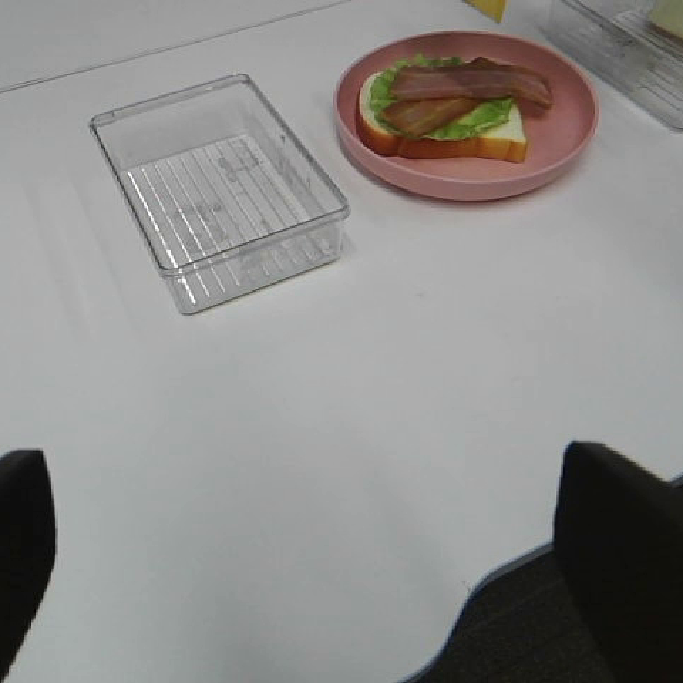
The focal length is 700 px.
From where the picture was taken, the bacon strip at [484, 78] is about 56.8 cm away.
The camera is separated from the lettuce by 55.4 cm.
